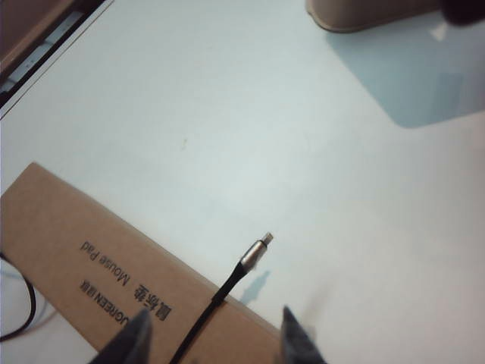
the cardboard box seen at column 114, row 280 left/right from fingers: 79 mm to the left
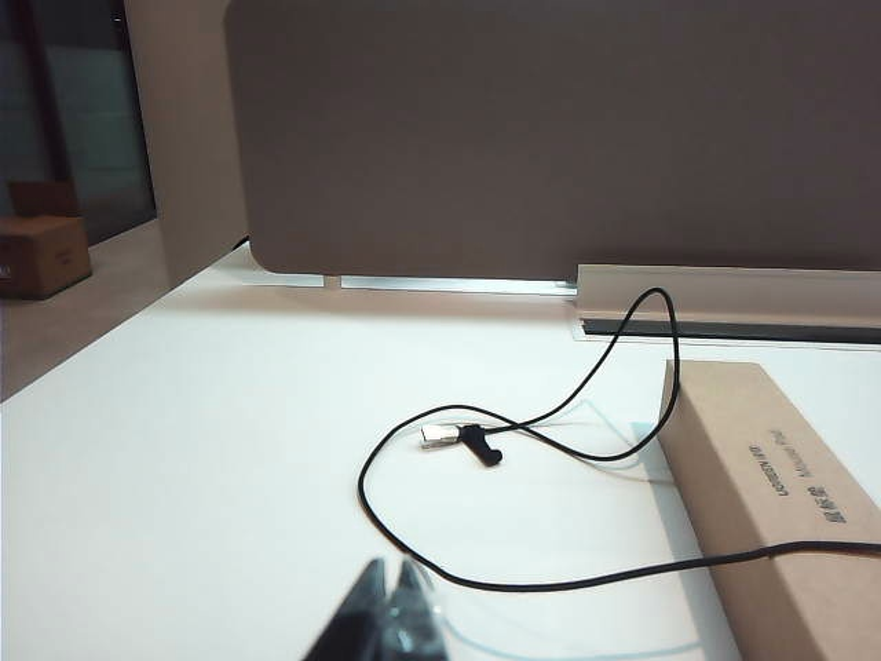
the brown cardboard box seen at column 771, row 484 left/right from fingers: 171 mm to the right
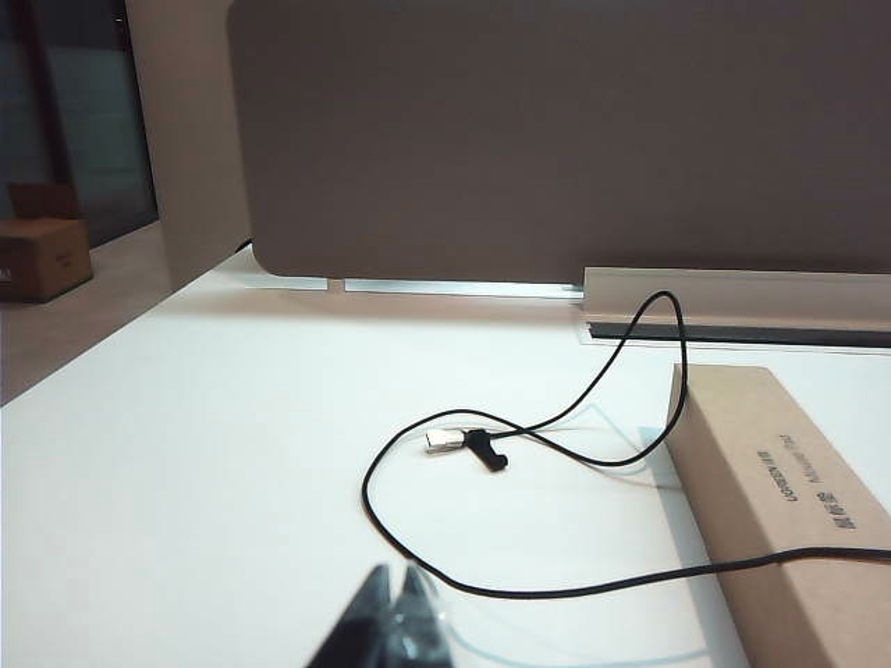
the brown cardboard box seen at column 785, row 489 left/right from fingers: 174 mm to the right
